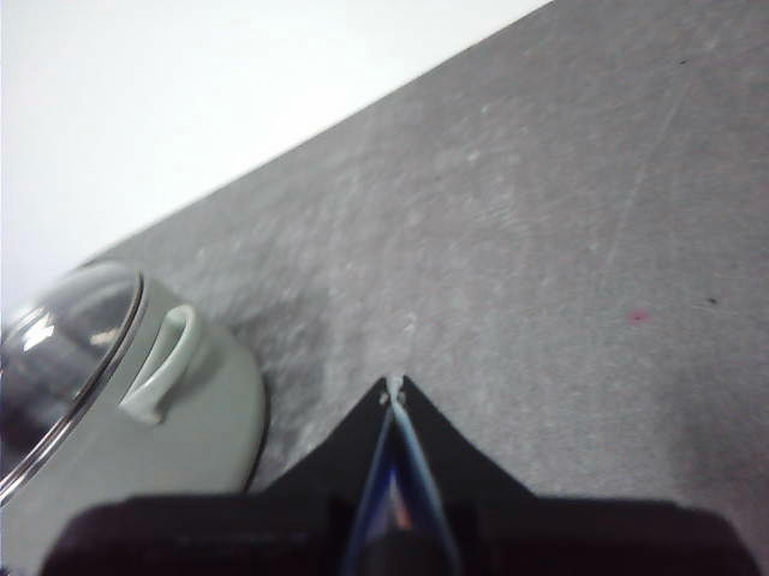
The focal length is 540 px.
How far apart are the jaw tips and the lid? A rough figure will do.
Around 419mm to the lid.
